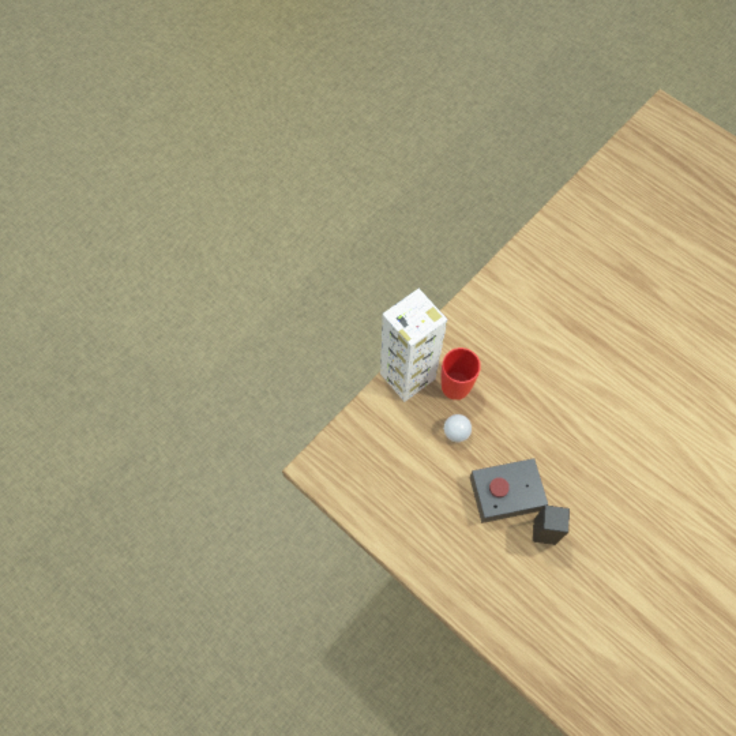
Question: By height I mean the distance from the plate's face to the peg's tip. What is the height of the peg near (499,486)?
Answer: Roughly 1cm

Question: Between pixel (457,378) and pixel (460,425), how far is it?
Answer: Roughly 9cm

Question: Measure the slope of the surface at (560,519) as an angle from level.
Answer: Roughly 0°

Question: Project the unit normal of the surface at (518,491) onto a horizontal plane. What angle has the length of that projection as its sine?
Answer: Roughly 1°

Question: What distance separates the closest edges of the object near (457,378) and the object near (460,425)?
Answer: Roughly 3cm

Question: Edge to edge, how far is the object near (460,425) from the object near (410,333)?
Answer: Roughly 6cm

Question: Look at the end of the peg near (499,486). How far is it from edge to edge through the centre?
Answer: Roughly 3cm

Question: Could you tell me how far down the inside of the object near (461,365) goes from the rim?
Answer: Roughly 7cm

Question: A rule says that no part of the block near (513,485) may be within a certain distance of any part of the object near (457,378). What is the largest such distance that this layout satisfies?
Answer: Roughly 11cm

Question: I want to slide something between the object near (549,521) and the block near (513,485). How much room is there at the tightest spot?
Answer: Roughly 1cm

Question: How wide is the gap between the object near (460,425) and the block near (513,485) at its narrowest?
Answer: Roughly 5cm

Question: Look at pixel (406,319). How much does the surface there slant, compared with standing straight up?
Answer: Roughly 90°

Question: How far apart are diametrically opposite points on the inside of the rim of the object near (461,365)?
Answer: Roughly 5cm

